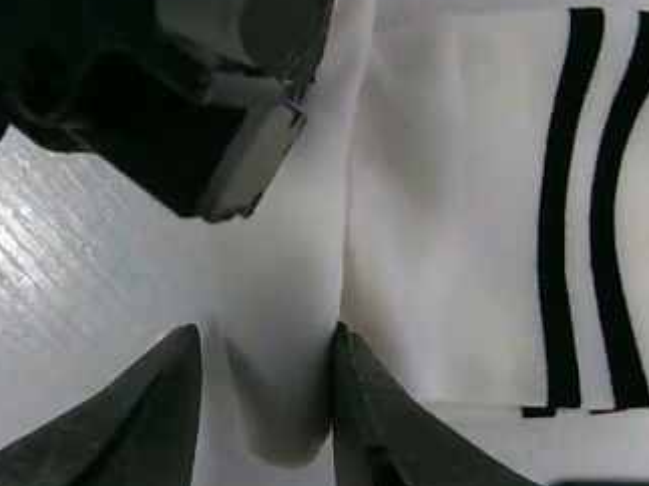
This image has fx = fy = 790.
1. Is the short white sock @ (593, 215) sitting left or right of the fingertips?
Right
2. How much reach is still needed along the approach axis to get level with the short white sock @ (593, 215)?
1.1 in
